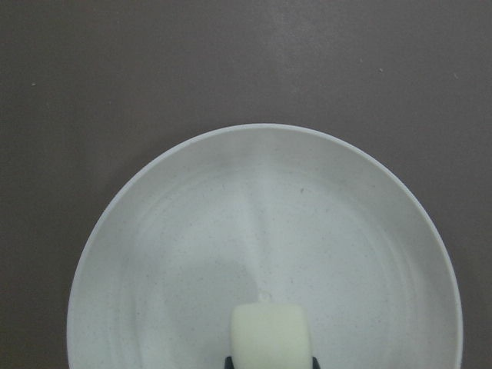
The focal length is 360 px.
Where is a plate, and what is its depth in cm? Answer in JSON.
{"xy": [277, 213], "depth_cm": 20.9}
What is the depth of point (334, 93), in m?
0.232
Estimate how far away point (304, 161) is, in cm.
20.5
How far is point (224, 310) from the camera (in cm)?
19.8
